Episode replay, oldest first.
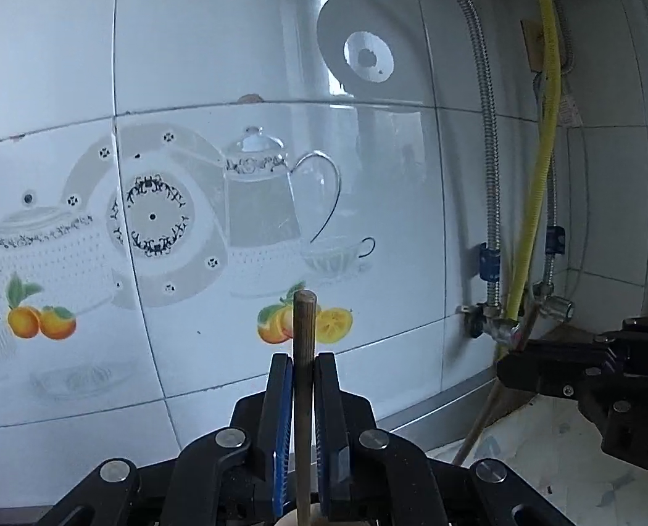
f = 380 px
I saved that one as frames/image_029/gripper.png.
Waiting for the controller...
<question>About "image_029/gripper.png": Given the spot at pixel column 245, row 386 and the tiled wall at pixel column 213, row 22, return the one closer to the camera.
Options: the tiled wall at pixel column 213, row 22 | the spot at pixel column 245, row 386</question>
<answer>the tiled wall at pixel column 213, row 22</answer>
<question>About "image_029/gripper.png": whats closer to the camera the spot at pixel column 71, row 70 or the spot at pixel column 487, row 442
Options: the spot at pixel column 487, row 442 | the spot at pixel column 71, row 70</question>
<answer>the spot at pixel column 71, row 70</answer>
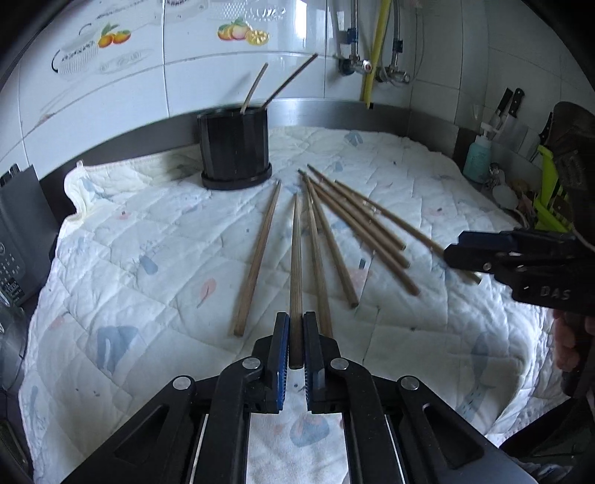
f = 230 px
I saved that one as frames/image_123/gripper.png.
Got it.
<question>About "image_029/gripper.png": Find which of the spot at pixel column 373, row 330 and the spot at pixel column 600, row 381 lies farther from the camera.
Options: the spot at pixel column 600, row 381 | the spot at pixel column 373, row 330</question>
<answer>the spot at pixel column 373, row 330</answer>
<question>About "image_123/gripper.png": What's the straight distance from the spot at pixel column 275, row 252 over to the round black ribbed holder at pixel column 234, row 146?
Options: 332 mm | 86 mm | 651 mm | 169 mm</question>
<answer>169 mm</answer>
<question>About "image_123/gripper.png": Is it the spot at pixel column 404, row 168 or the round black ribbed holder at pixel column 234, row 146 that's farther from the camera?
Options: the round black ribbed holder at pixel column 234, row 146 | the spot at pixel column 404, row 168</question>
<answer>the spot at pixel column 404, row 168</answer>
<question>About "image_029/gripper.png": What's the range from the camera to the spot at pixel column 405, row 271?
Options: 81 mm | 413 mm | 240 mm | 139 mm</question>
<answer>413 mm</answer>
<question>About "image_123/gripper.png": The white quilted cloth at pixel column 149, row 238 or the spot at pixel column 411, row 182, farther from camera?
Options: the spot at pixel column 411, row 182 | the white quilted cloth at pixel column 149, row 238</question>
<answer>the spot at pixel column 411, row 182</answer>
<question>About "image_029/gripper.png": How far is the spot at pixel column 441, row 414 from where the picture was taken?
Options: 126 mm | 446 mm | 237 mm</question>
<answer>446 mm</answer>
